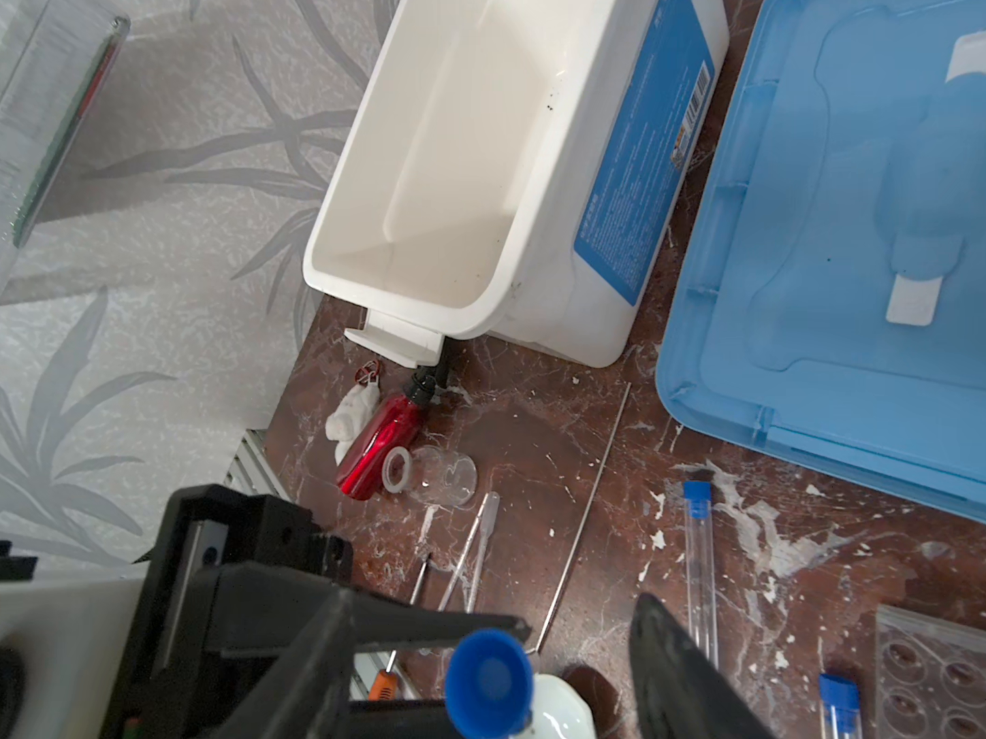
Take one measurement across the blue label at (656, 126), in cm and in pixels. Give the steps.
Actual size ≈ 18.3 cm
Edge pixels: (604, 279), (695, 12)
Size in the image = √((695 − 604)² + (279 − 12)²) = 282 px
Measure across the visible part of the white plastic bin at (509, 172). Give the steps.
Actual size ≈ 26.3 cm
Edge pixels: (368, 87), (676, 194)
Size in the image = √((676 − 368)² + (194 − 87)²) = 326 px
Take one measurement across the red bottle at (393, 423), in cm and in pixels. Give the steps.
Actual size ≈ 15.6 cm
Edge pixels: (346, 494), (433, 366)
Size in the image = √((433 − 346)² + (494 − 366)²) = 155 px
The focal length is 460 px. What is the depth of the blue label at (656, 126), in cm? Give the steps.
Depth = focal length × actual size / size in the image = 460 × 18.3 / 282 = 29.9 cm
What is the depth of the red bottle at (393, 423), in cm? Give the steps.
Depth = focal length × actual size / size in the image = 460 × 15.6 / 155 = 46.3 cm
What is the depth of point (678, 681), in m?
0.07
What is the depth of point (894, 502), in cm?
23.8
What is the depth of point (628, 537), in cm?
32.1
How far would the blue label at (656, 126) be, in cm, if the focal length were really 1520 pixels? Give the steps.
Depth = focal length × actual size / size in the image = 1520 × 18.3 / 282 = 98.6 cm
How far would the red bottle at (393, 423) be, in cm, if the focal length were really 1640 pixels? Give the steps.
Depth = focal length × actual size / size in the image = 1640 × 15.6 / 155 = 165.1 cm
